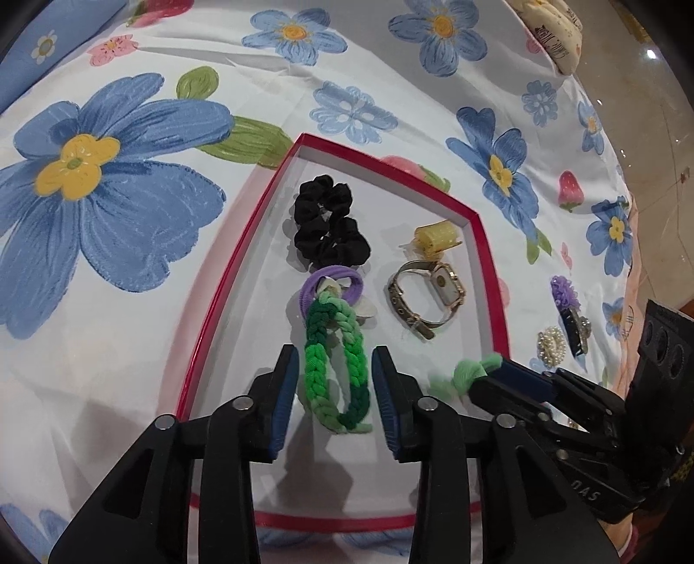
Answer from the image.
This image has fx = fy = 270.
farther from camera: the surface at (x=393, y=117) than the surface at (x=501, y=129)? No.
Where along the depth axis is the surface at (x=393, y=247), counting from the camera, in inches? 8.8 inches.
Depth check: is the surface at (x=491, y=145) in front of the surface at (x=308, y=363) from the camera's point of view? No.
